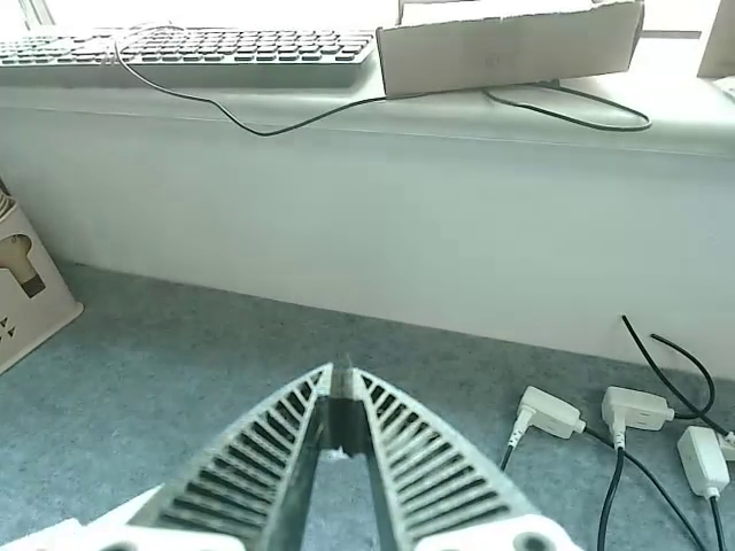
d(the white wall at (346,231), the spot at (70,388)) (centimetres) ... 34.3
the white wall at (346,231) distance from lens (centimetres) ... 53.0
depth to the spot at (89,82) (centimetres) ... 46.6
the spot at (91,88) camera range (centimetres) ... 47.0
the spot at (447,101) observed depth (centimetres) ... 38.8
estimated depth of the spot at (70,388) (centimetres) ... 55.9
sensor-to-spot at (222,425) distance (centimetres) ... 50.3
